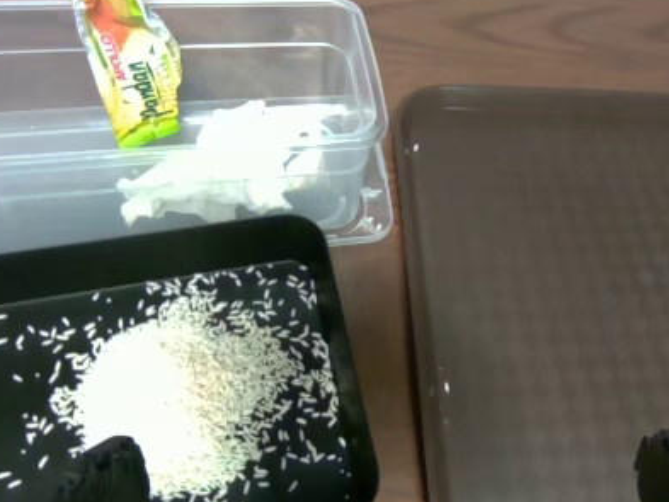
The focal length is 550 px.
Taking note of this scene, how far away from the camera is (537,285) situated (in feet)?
1.232

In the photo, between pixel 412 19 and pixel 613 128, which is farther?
pixel 412 19

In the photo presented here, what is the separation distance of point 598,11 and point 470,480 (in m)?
0.488

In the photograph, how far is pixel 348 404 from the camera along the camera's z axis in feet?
1.064

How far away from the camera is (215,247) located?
1.194ft

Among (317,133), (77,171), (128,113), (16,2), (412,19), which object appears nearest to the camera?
(77,171)

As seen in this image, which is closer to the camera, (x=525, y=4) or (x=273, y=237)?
(x=273, y=237)

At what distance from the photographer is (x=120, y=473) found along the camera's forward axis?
9.6 cm

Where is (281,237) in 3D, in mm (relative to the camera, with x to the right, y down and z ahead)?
(-33, -9, 367)

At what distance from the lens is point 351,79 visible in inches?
14.85

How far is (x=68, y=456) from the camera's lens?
0.314 meters

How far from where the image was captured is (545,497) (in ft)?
0.992

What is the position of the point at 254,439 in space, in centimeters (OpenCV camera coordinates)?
(-4.5, 10.8, 31.9)

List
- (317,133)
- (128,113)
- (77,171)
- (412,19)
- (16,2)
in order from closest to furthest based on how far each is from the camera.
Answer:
(77,171), (16,2), (128,113), (317,133), (412,19)

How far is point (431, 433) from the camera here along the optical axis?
319 mm

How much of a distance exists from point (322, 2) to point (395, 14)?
18.0 centimetres

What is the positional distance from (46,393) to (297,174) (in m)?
0.192

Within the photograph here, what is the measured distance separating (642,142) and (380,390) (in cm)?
31.7

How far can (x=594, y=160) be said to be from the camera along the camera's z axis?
0.438 metres

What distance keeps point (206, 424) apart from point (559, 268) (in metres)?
0.257

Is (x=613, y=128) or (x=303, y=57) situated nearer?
(x=303, y=57)

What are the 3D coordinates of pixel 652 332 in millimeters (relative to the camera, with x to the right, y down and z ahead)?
(218, 56, 357)

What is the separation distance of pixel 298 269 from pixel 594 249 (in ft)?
0.712
